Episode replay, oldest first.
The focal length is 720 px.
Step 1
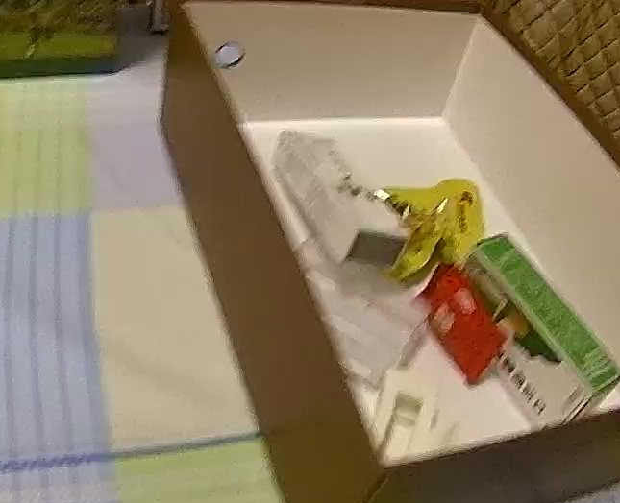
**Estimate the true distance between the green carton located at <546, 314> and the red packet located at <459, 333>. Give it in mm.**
The distance is about 52 mm.

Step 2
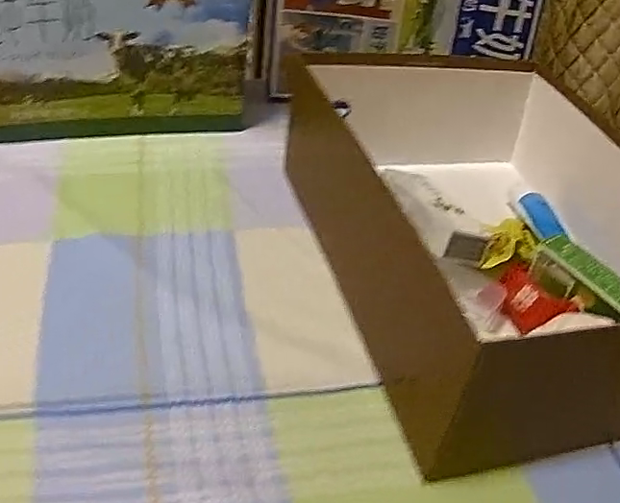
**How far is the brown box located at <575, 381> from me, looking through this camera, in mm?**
The brown box located at <575, 381> sits about 376 mm away.

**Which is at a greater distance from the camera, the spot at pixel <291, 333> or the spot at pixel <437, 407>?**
That's the spot at pixel <291, 333>.

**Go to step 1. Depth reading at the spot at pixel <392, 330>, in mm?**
Around 426 mm.

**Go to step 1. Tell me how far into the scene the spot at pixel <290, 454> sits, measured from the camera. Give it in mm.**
It's 319 mm away.

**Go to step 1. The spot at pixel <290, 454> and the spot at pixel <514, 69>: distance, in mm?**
I'd say 339 mm.

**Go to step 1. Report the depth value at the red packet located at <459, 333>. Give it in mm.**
The camera is 408 mm from the red packet located at <459, 333>.

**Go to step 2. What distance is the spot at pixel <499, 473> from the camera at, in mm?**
Roughly 415 mm from the viewpoint.

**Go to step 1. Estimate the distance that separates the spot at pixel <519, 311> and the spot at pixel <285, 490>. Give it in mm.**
Best guess: 167 mm.

